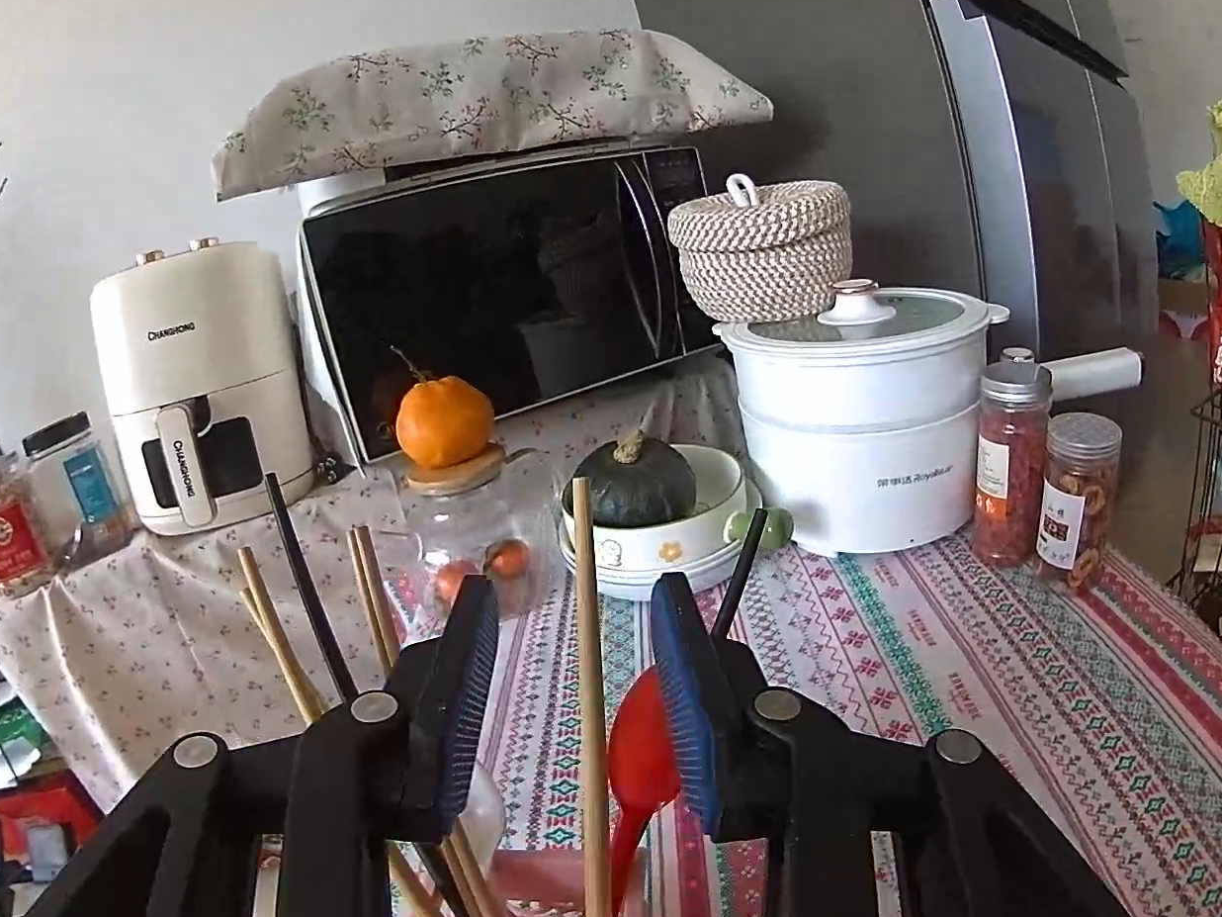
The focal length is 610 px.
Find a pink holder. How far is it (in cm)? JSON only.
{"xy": [549, 876], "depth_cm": 16.8}
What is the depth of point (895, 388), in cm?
37.4
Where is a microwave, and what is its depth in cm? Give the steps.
Location: (526, 278)
Endpoints: (492, 162), (519, 410)
Size in pixels = sqrt((519 - 492)^2 + (410 - 162)^2) = 249 px
True size ≈ 25.3 cm
Distance = focal length * true size / size in pixels = 610 * 25.3 / 249 = 62.0 cm
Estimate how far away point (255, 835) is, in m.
0.060
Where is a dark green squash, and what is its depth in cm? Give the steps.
Location: (642, 484)
Endpoints: (622, 439), (652, 525)
Size in pixels = sqrt((652 - 622)^2 + (525 - 439)^2) = 91 px
True size ≈ 7.0 cm
Distance = focal length * true size / size in pixels = 610 * 7.0 / 91 = 46.9 cm
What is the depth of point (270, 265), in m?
0.585
